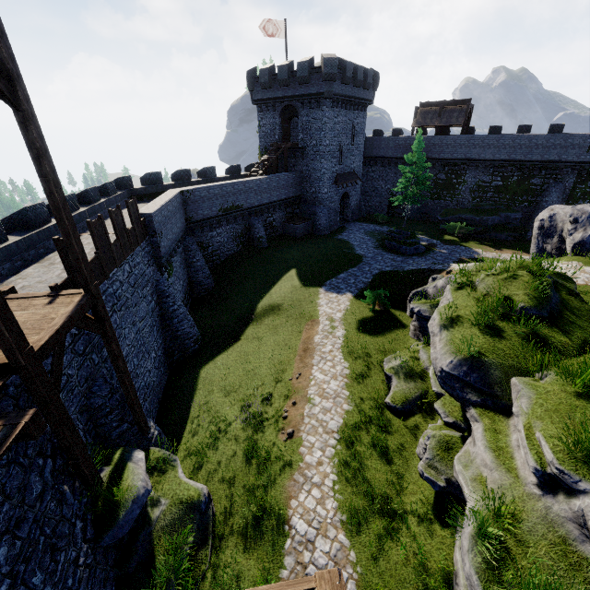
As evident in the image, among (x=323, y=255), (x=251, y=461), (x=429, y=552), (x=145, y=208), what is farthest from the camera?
(x=323, y=255)

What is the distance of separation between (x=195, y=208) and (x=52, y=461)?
21.1 m

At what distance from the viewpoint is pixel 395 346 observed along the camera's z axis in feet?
52.1

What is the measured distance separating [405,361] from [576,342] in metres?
6.09

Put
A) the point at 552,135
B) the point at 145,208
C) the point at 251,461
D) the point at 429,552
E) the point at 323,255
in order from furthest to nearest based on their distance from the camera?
the point at 552,135, the point at 323,255, the point at 145,208, the point at 251,461, the point at 429,552

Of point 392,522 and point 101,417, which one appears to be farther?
point 101,417

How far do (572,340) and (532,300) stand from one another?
5.05ft

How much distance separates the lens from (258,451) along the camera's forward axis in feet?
37.6

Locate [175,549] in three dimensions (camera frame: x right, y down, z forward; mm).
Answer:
(-3348, 7149, 8273)

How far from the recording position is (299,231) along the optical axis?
112 feet

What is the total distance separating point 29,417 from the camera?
5.38m

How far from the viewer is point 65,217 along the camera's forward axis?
730cm

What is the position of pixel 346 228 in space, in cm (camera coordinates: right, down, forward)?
(654, -855, 3772)

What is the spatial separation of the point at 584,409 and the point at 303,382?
32.1 feet

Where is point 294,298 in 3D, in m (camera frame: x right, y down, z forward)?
(-0.03, 0.24, 21.86)

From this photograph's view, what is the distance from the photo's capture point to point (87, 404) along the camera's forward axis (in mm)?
9570

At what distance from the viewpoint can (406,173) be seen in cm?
3478

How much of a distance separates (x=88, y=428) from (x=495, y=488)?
37.6ft

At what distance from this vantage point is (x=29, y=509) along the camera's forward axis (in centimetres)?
567

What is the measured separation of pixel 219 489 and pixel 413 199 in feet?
117

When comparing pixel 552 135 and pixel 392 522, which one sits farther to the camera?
pixel 552 135

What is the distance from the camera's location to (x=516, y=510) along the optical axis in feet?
19.3

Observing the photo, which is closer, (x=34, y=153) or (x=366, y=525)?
(x=34, y=153)
